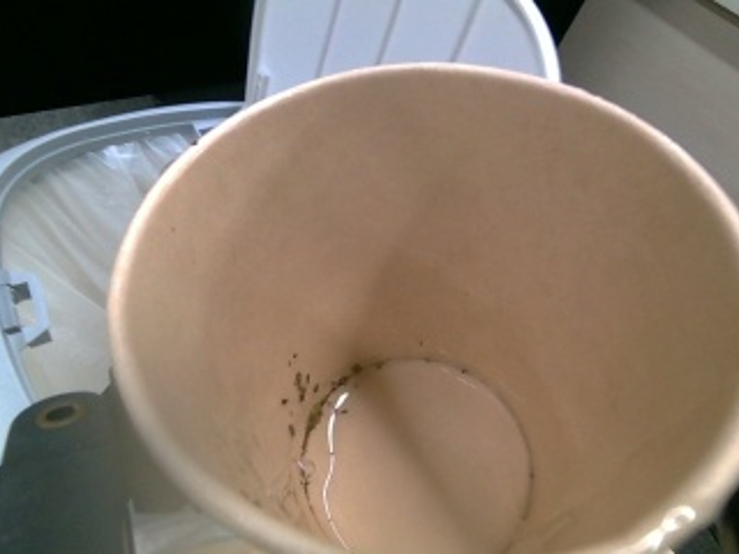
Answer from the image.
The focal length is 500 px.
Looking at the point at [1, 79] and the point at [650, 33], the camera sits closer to the point at [1, 79].
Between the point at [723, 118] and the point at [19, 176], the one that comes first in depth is the point at [19, 176].
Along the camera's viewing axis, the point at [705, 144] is 1.34 m out.
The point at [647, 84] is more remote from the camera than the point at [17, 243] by 1.19 m.
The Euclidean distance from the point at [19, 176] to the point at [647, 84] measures 1.60 m.
